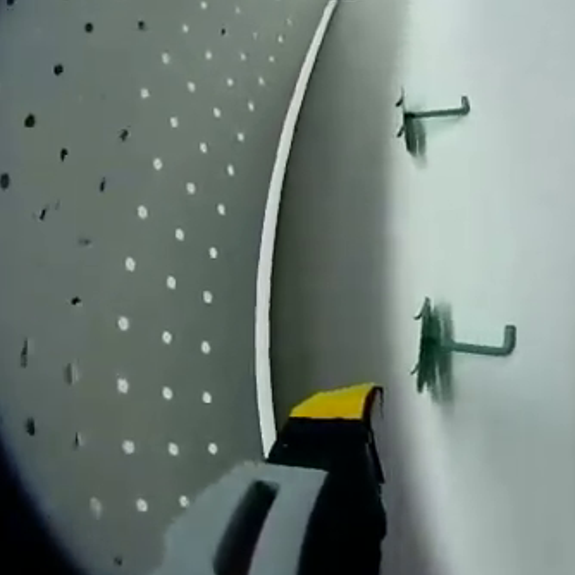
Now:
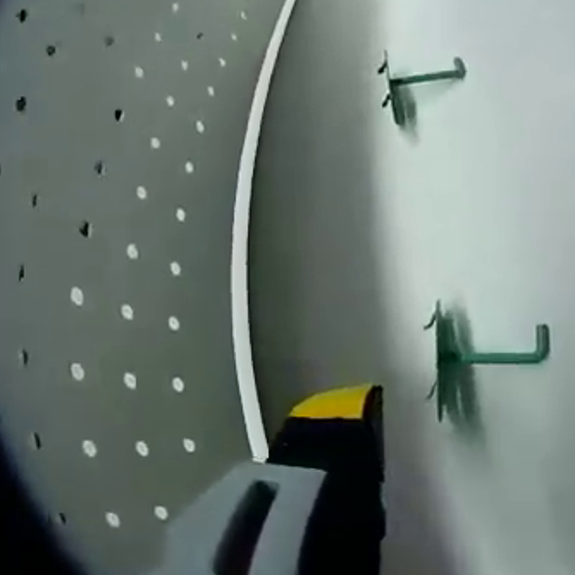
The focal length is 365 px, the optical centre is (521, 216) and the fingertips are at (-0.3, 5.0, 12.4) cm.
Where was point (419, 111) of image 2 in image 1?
[428, 141]
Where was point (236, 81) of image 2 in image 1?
[269, 104]
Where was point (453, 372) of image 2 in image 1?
[433, 355]
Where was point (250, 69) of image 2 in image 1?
[283, 91]
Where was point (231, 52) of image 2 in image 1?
[267, 75]
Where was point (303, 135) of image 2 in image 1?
[327, 158]
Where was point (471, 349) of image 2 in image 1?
[451, 339]
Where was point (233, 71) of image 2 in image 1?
[269, 91]
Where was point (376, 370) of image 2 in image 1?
[378, 373]
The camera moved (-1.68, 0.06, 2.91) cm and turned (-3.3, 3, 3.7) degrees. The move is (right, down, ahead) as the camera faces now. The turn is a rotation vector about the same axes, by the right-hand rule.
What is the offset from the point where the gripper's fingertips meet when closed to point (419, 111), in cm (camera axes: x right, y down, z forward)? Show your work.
Same point in image 1: (428, 141)
Lens distortion: too large to triangulate
Estimated depth ≈ 17.8 cm
Right of the camera ≈ -5.3 cm
Down from the camera ≈ -5.5 cm
From the fingertips = (right, down, depth) − fingertips = (-5.3, -5.5, 17.8) − (-0.3, 5.0, 12.4) = (-5.0, -10.5, 5.4) cm
Between the fingers? no
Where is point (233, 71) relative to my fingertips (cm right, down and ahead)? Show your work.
Same point in image 1: (269, 91)
Lens distortion: too large to triangulate
Estimated depth ≈ 16.2 cm
Right of the camera ≈ -18.1 cm
Down from the camera ≈ -9.1 cm
From the fingertips = (right, down, depth) − fingertips = (-18.1, -9.1, 16.2) − (-0.3, 5.0, 12.4) = (-17.8, -14.1, 3.8) cm
Between the fingers? no
